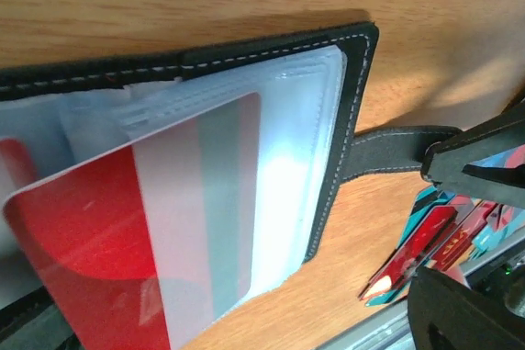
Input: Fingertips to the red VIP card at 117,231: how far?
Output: 0.040 metres
